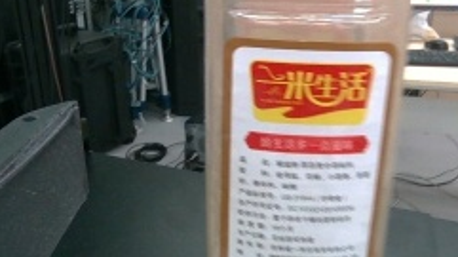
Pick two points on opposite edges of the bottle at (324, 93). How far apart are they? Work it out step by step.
Actual size ≈ 6.6 cm
Edge pixels: (206, 93), (400, 93)
Apparent size = 400 - 206 = 194 px
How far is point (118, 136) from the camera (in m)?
2.142
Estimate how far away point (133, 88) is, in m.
2.323
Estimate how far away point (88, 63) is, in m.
1.834
